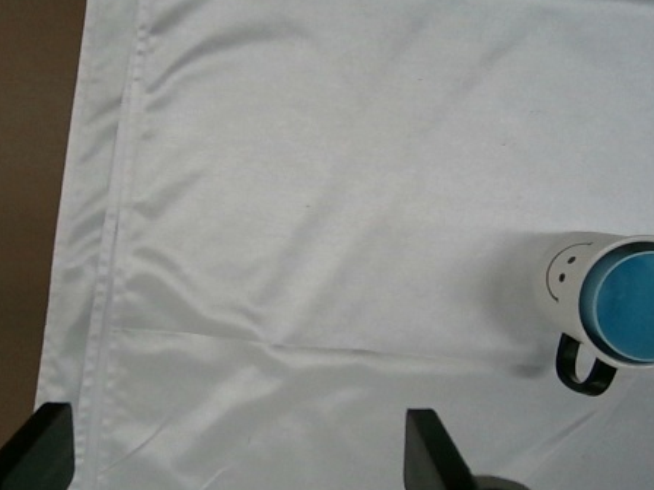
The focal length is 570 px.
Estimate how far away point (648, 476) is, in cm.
47.5
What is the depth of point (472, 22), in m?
0.464
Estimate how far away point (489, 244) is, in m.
0.473
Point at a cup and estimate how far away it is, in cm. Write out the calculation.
Position in the image: (626, 298)
Opposite edges: (607, 233), (644, 367)
Size in pixels = √((644 − 607)² + (367 − 233)²) = 139 px
Physical size ≈ 9.4 cm
Distance from the camera = focal length × physical size / size in pixels = 570 × 9.4 / 139 = 38.5 cm
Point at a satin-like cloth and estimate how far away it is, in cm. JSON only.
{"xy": [348, 118], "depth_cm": 47.6}
